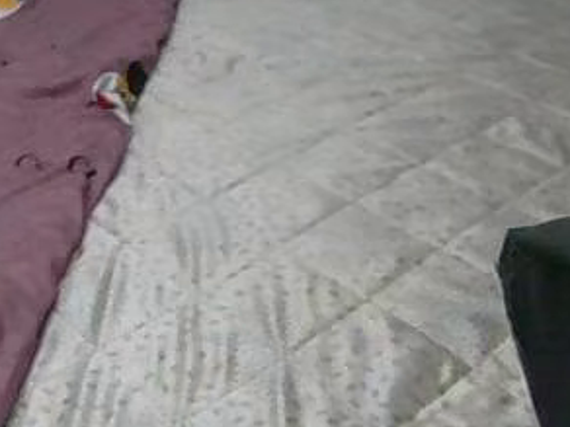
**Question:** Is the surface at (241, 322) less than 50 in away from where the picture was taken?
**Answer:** Yes.

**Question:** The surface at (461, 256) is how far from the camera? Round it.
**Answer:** About 28 in.

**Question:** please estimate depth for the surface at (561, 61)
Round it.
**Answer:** About 40 in.

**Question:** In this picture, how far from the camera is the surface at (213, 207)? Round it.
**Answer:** About 30 in.

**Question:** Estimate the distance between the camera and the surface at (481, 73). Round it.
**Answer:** About 39 in.

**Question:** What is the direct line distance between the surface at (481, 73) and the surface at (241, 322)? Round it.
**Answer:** About 20 in.

